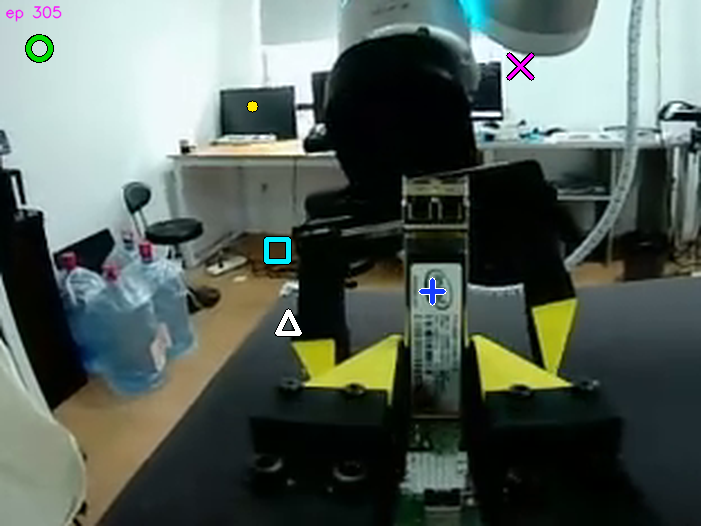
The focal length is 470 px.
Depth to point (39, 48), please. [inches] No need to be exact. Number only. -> 66
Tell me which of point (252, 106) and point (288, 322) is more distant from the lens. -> point (252, 106)
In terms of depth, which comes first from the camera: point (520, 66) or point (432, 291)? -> point (432, 291)
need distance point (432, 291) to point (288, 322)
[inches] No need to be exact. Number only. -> 22
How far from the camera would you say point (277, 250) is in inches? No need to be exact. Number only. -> 127
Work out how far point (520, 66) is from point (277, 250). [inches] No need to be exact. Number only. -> 79
